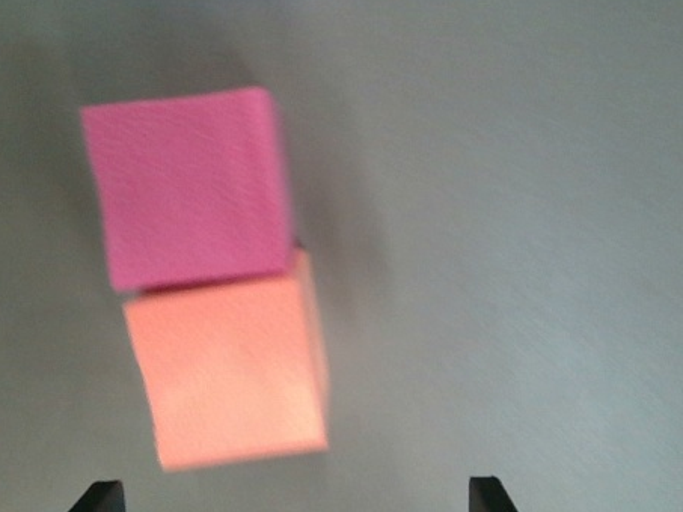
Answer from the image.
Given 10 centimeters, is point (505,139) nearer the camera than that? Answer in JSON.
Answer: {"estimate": false}
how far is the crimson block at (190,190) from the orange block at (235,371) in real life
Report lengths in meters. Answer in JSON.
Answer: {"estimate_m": 0.062}
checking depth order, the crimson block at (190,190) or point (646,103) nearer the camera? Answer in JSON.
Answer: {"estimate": "crimson block at (190,190)"}
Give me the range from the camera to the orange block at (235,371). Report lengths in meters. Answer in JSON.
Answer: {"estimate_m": 0.196}
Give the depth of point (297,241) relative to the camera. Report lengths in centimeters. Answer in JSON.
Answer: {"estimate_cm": 25.2}
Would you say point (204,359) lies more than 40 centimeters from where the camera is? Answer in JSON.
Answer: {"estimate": false}
